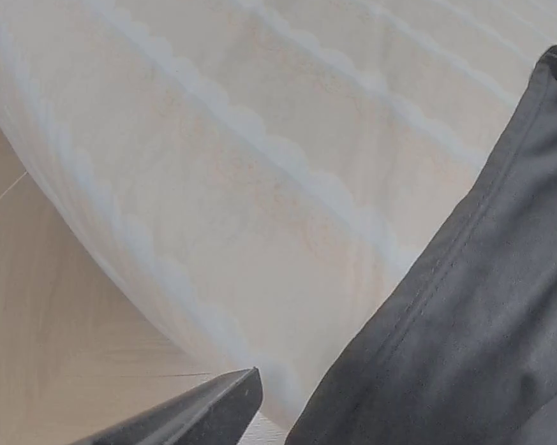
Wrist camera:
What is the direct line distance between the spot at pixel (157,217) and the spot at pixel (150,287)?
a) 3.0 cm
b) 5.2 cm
a
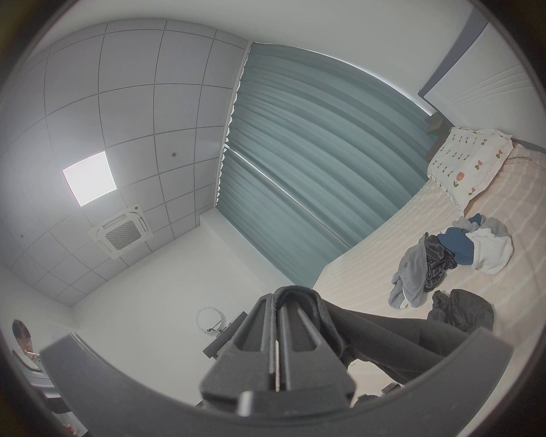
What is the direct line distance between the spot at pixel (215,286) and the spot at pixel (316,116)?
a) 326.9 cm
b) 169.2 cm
a
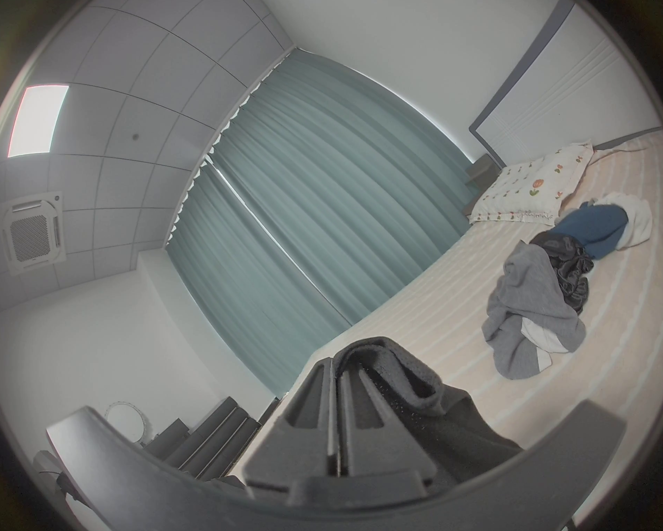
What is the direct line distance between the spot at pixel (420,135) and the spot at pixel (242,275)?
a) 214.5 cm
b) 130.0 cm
a
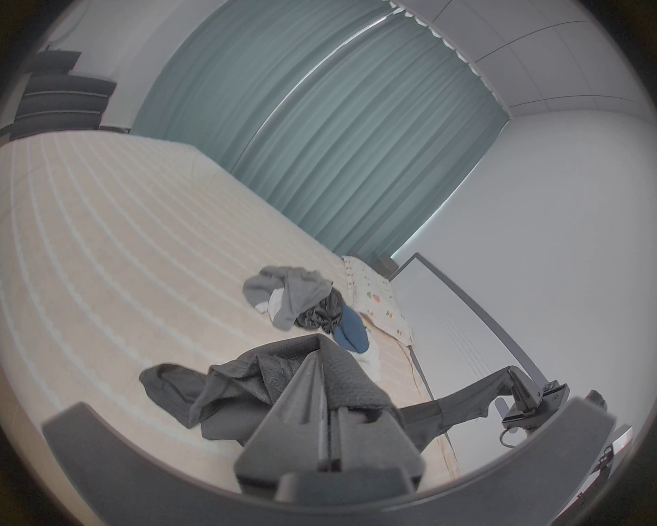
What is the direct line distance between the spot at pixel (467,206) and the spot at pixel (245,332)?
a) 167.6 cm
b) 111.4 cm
a
